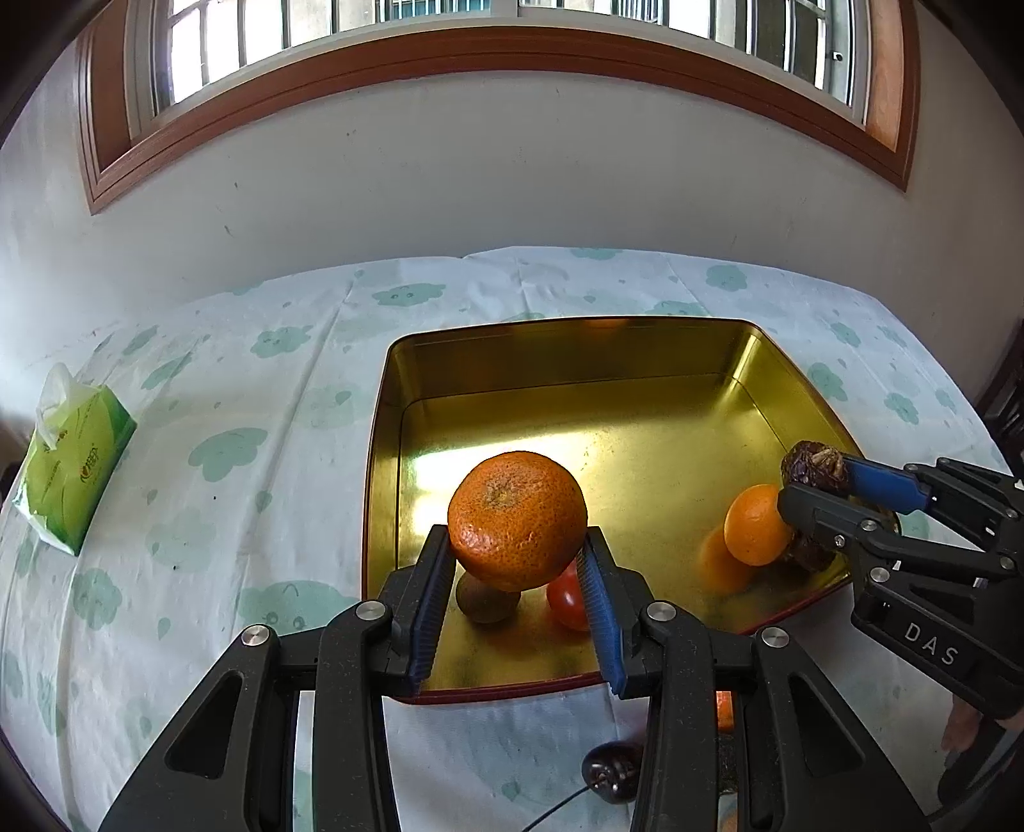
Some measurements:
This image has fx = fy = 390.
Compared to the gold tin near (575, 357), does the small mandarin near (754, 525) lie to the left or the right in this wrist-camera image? Right
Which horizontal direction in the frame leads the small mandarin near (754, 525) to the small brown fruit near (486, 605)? Left
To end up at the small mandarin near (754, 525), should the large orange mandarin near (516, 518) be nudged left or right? Right
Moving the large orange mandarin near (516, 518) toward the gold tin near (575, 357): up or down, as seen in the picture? Up
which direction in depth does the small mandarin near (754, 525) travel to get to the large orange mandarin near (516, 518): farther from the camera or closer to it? Closer
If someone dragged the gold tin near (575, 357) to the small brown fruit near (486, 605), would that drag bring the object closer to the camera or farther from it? Closer
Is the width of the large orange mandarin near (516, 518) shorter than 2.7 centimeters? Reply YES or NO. NO
